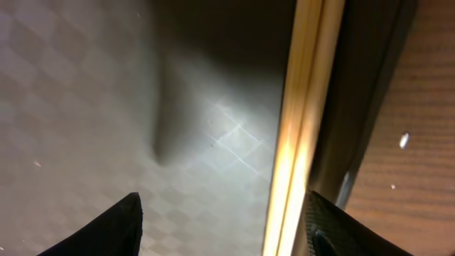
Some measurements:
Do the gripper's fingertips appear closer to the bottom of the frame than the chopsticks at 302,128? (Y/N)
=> Y.
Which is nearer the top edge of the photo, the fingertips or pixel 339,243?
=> The fingertips.
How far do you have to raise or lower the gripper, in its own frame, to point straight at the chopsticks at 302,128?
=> 3.3 centimeters up.
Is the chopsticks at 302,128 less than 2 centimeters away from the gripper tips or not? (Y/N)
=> N.
